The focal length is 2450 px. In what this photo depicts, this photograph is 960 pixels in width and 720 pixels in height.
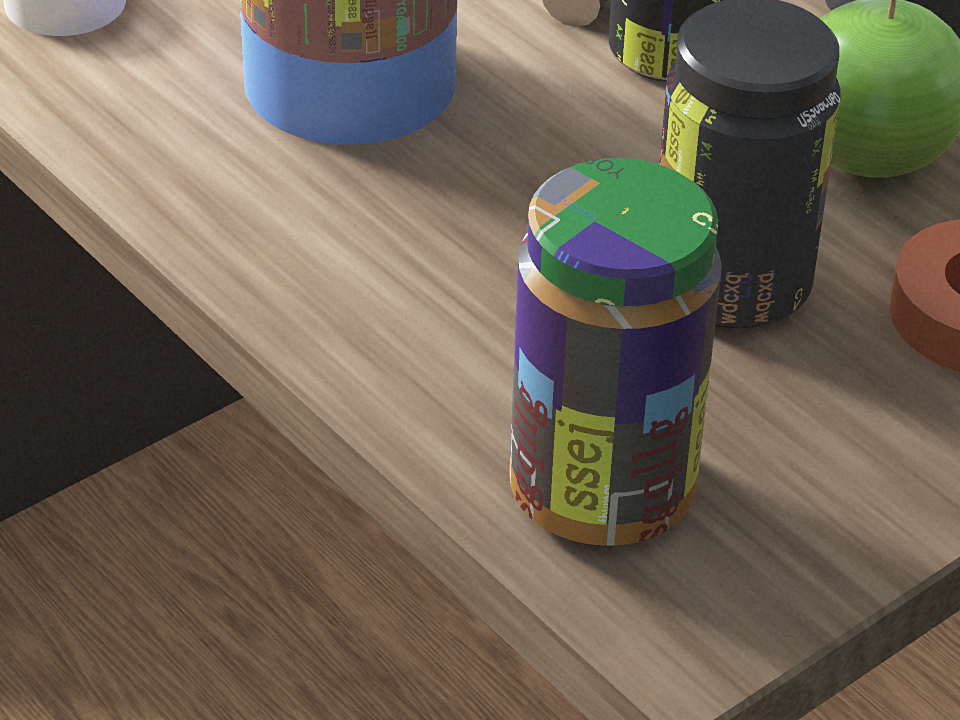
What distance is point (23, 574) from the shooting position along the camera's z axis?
78.74 inches

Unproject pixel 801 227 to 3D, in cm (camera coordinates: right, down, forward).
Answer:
(11.5, -4.7, 87.8)

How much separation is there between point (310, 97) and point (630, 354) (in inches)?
10.37

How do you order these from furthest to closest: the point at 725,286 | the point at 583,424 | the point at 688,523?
the point at 725,286 > the point at 688,523 > the point at 583,424

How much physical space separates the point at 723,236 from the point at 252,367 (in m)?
0.178

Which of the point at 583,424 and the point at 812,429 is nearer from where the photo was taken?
the point at 583,424

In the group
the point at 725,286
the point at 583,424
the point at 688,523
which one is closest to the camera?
the point at 583,424

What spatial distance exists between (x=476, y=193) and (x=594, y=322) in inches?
8.73

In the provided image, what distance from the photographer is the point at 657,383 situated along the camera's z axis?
77.2 centimetres

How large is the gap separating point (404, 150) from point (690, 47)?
17.3 centimetres

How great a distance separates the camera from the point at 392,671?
1932 millimetres

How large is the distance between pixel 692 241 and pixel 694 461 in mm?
94

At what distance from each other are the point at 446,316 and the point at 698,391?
0.149 metres

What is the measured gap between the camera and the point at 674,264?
0.746 m

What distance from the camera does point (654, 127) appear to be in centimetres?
100.0

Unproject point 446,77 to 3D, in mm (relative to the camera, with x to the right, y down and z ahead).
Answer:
(-14, -115, 997)

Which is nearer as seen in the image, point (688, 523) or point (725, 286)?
point (688, 523)

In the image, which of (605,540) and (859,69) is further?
(859,69)

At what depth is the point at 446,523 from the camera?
83.2 centimetres

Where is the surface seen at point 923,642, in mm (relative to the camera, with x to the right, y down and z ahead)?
(356, 226, 1966)

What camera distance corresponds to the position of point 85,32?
1041 millimetres

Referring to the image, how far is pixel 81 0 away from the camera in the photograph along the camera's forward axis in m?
1.030

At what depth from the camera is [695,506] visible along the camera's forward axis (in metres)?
0.841
